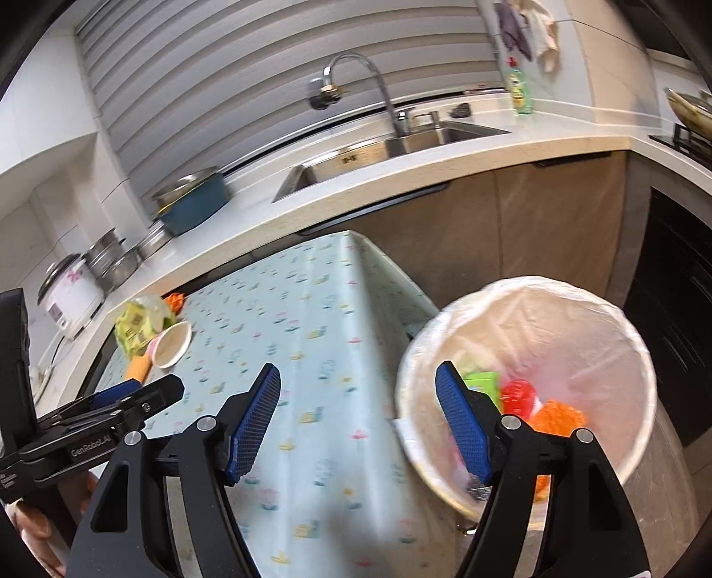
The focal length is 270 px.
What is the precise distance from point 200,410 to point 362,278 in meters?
0.260

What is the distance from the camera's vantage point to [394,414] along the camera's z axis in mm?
215

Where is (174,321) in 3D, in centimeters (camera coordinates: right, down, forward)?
(-32.3, 4.0, 40.8)

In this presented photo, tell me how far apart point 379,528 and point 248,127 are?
114.0cm

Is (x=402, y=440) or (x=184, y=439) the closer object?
(x=184, y=439)

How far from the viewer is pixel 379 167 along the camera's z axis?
19.00 inches

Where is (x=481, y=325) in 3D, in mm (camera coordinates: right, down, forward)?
(141, 30, 292)

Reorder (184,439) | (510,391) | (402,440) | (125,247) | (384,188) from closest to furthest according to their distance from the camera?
(184,439) < (402,440) < (510,391) < (384,188) < (125,247)

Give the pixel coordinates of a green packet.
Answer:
(481,383)

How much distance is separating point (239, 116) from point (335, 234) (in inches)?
30.35

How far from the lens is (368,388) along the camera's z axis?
22.0cm

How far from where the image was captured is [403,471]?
17.3 centimetres

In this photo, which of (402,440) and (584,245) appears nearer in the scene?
(402,440)

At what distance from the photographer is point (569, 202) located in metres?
0.493

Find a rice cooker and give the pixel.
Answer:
(74, 294)

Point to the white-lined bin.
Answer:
(641, 351)

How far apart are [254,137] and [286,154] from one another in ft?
0.525

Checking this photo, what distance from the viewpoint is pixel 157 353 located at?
12.79 inches

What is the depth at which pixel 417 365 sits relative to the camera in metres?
0.248

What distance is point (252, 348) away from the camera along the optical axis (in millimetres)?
311
